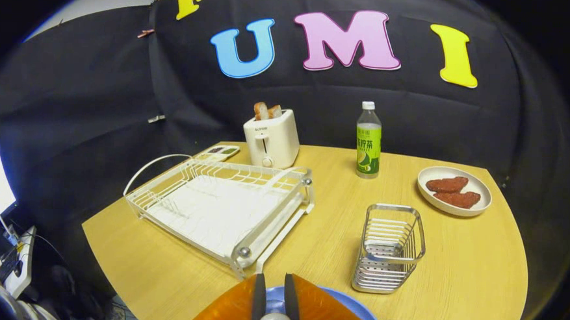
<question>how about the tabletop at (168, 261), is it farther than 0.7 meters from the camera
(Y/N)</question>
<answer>N</answer>
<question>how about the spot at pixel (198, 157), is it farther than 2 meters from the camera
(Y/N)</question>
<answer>N</answer>
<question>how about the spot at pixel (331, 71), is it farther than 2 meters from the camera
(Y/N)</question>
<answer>N</answer>
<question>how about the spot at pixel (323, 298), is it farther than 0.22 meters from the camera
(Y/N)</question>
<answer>N</answer>
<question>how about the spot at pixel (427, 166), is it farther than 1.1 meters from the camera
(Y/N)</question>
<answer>N</answer>
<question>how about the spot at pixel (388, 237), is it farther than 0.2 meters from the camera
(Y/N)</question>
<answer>Y</answer>
